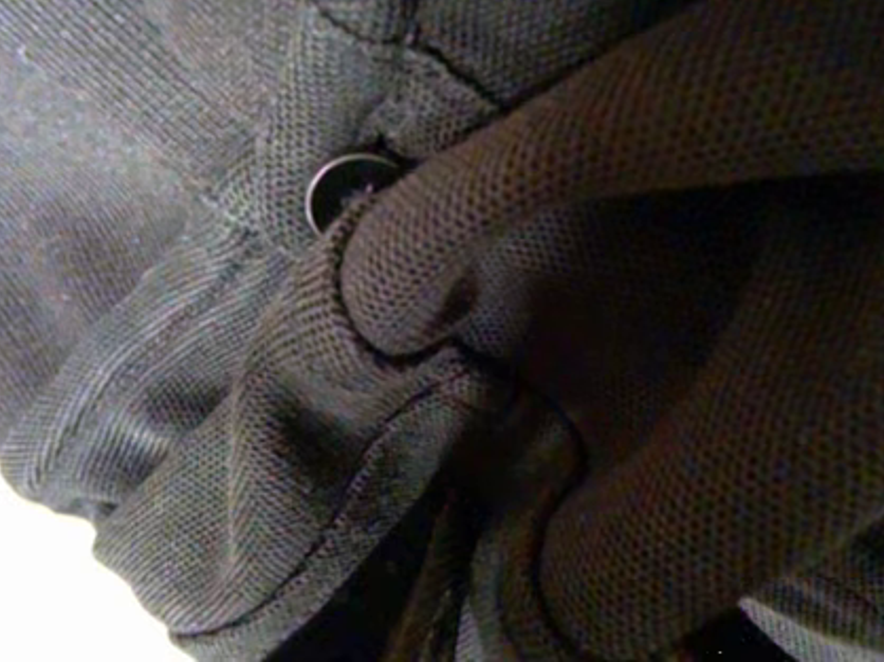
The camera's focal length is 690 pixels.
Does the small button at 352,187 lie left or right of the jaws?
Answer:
Left.
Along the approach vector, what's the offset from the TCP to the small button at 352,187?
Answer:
About 1.5 cm.
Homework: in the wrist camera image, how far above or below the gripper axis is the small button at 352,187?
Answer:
Up 4.4 cm.
